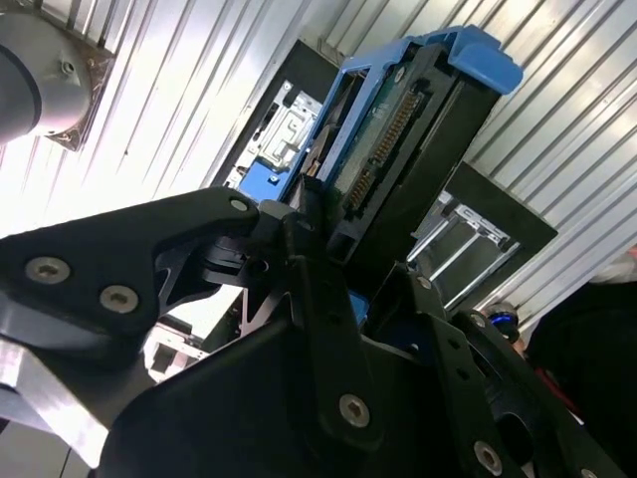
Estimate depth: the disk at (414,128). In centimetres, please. It's roughly 11.3 cm from the lens.
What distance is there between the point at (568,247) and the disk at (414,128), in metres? I get 0.685 m.
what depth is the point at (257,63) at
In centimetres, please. Maybe 52.3 cm.
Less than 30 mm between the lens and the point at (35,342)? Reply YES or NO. NO
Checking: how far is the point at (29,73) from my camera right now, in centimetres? Somewhere near 44.0 cm.
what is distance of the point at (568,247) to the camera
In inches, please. It's 26.2 in away.
